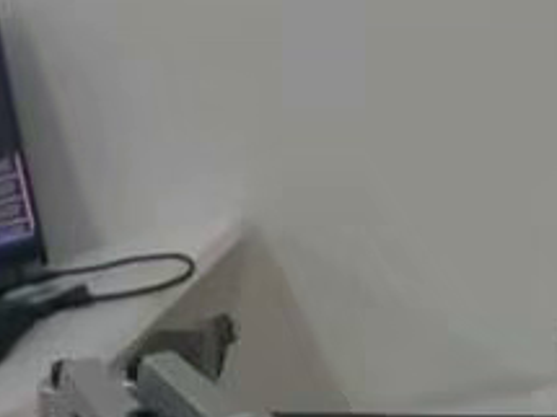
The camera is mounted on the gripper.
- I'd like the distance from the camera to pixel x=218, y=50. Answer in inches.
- 30.2 in
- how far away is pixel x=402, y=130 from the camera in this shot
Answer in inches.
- 28.7 in
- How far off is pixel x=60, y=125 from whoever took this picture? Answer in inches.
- 32.9 in
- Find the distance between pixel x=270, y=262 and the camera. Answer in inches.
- 31.4 in
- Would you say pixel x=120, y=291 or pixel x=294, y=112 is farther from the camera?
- Pixel x=294, y=112
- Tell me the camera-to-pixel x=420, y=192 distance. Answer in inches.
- 29.0 in
